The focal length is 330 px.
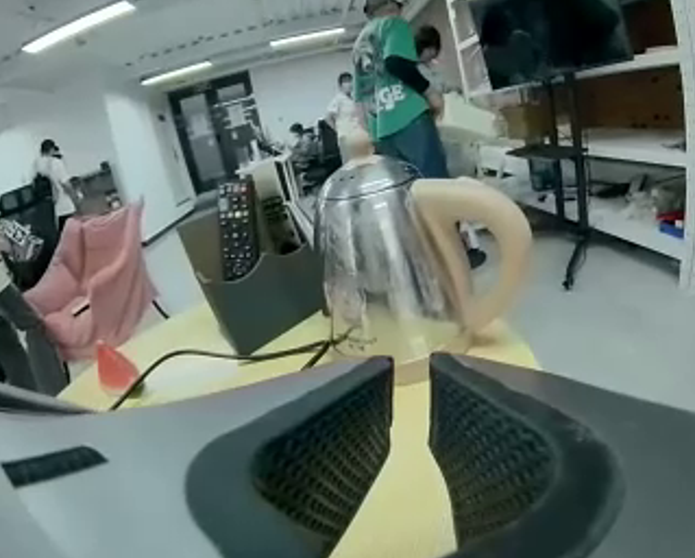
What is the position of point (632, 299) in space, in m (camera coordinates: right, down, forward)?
(1.231, 0.165, 1.149)

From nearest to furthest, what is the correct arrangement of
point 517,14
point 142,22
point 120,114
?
point 517,14 → point 142,22 → point 120,114

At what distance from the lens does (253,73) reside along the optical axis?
459.6cm

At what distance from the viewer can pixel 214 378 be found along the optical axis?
39.0cm

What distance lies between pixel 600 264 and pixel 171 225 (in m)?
5.824

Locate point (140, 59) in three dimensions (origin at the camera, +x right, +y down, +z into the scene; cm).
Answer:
(-352.9, -324.8, 421.3)

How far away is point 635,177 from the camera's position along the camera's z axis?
5.167 feet

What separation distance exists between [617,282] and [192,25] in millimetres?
5413

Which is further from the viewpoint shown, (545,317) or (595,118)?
(595,118)

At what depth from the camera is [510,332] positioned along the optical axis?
1.038 ft

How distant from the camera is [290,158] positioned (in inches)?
163.50

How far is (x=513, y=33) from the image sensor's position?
1.269 m

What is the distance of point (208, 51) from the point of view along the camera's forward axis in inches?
169.24

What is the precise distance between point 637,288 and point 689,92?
89.3 centimetres

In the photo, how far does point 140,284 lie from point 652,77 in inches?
126.33

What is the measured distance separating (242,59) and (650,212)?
554.9cm

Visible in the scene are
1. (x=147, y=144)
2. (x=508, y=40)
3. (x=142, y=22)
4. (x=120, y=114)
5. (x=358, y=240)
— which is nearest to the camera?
(x=358, y=240)

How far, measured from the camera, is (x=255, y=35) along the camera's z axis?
4221mm

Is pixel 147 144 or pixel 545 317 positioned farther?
pixel 147 144

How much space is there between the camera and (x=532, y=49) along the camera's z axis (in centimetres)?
118.3

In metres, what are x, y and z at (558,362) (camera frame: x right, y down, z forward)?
(0.758, 0.349, 1.086)

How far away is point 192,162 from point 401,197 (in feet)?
19.394
